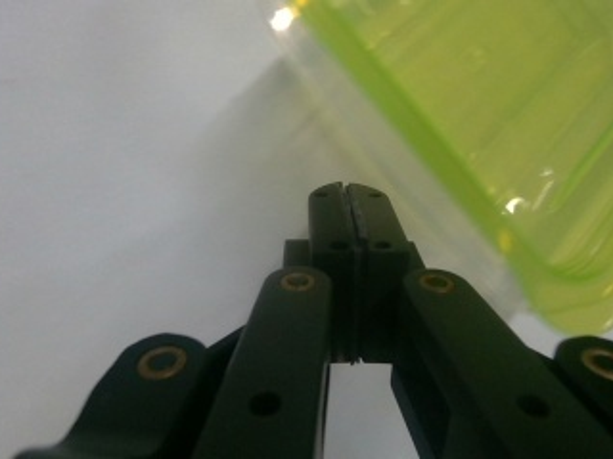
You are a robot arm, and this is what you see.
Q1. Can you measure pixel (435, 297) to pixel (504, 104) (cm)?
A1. Around 11.0 cm.

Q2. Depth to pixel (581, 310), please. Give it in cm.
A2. Somewhere near 14.7 cm.

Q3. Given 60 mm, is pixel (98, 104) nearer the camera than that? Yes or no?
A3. no

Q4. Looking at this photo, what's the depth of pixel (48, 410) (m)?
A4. Roughly 0.100 m from the viewpoint.

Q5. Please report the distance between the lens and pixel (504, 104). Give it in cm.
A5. Around 15.1 cm.

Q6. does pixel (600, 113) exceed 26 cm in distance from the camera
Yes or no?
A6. no

